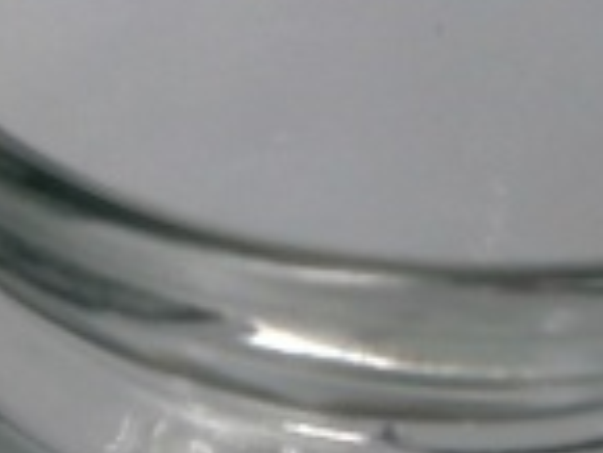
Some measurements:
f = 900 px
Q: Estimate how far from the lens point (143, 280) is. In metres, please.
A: roughly 0.070 m
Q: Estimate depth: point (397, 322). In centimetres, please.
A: roughly 6.8 cm
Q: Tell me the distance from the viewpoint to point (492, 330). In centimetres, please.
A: roughly 6.8 cm
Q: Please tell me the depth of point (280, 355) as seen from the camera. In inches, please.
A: roughly 2.7 in
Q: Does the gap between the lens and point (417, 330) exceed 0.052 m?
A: yes
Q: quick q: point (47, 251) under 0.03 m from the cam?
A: no
